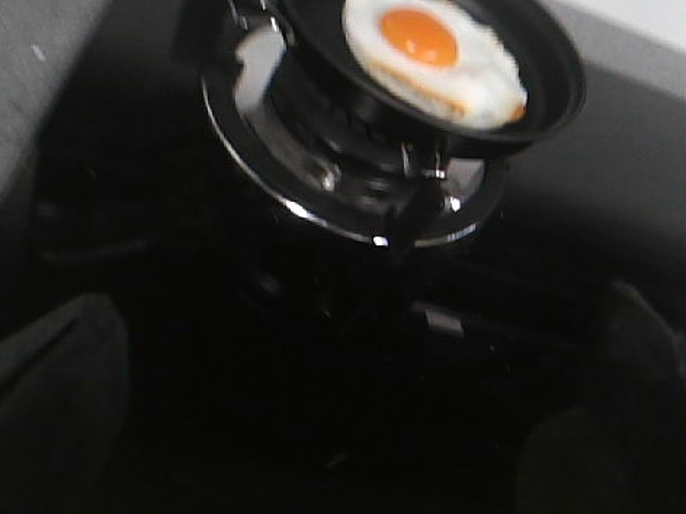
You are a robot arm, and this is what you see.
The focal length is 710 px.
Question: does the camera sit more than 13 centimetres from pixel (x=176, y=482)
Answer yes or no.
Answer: yes

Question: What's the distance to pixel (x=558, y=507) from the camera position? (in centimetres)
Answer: 10.8 centimetres

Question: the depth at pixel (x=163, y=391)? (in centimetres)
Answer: 26.9 centimetres

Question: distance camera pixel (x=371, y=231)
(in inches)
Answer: 13.6 inches

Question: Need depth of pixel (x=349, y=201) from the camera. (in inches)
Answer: 13.7 inches

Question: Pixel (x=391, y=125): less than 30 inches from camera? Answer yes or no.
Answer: yes

